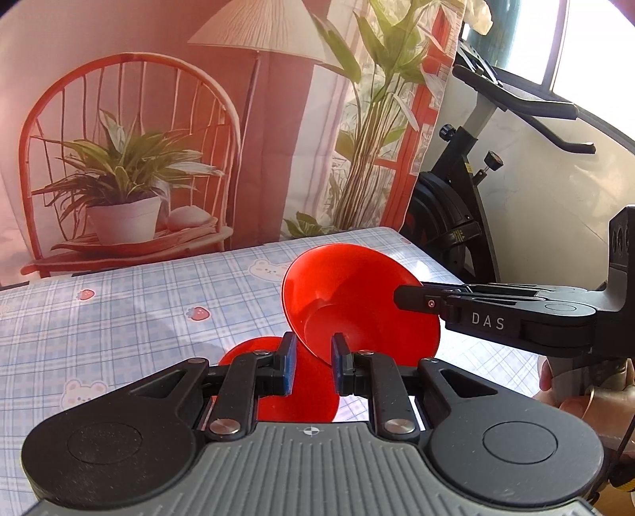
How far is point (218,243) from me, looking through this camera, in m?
0.62
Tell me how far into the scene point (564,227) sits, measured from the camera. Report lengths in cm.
73
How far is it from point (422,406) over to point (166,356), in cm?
31
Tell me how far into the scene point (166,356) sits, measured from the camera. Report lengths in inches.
12
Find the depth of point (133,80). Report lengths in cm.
32
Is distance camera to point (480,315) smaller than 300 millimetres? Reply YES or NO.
YES
